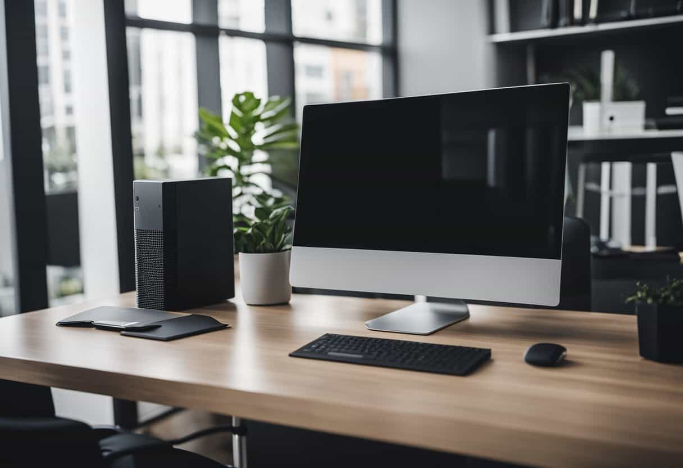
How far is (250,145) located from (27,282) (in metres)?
1.12

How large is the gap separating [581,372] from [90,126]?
2.46 meters

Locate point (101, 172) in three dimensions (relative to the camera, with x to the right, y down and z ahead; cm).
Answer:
(-104, -26, 299)

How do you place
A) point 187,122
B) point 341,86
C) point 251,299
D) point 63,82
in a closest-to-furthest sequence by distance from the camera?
1. point 251,299
2. point 63,82
3. point 187,122
4. point 341,86

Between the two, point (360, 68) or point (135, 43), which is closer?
point (135, 43)

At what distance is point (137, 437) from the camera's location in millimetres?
1516

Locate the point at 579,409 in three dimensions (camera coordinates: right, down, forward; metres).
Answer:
(0.34, 0.25, 0.97)

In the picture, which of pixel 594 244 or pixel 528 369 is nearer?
pixel 528 369

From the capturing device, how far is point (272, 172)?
3.46 metres

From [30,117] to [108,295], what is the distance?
0.86 meters

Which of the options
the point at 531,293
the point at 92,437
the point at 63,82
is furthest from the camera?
the point at 63,82

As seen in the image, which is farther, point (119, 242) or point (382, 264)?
point (119, 242)

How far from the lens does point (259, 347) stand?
4.46 feet

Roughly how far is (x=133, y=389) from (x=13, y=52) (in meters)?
1.81

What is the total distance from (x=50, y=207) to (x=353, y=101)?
175 centimetres

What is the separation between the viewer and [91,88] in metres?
2.96

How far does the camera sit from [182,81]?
3.57 m

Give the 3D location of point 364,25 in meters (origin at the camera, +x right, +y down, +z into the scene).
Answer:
(0.16, -1.50, 4.94)

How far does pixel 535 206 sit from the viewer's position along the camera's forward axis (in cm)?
143

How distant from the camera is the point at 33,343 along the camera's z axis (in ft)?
4.71

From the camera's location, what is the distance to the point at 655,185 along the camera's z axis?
3879 mm

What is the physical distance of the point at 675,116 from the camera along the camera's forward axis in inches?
155

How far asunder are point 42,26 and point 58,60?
0.54 ft
